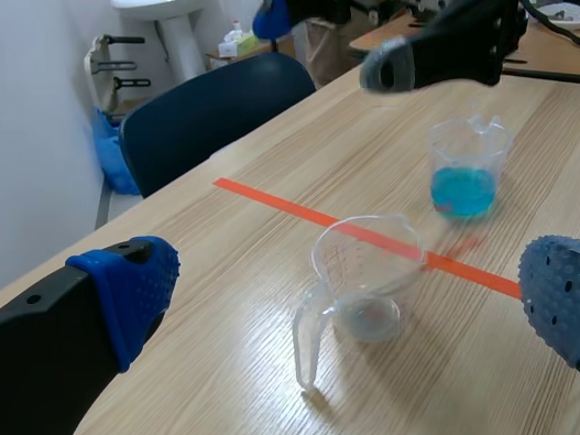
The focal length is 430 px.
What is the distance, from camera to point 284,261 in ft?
1.606

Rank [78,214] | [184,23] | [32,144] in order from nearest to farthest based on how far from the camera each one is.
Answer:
1. [32,144]
2. [78,214]
3. [184,23]

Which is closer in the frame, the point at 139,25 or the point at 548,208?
the point at 548,208

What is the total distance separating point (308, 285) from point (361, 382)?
0.127 meters

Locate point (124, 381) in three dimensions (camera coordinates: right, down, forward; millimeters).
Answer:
(-149, 149, 392)

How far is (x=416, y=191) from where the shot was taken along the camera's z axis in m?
0.558

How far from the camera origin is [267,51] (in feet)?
7.577

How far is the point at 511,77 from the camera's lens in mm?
797

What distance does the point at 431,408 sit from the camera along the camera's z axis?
0.325 meters

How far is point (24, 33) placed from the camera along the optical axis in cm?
171.3

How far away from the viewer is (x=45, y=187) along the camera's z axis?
56.23 inches

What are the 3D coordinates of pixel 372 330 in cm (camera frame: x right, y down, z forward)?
(7.2, 9.9, 36.9)

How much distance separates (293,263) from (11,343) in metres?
0.420

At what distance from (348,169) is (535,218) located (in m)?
0.256

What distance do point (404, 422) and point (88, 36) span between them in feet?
9.109

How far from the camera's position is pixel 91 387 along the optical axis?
86 millimetres

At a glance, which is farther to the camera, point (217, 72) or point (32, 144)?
point (32, 144)
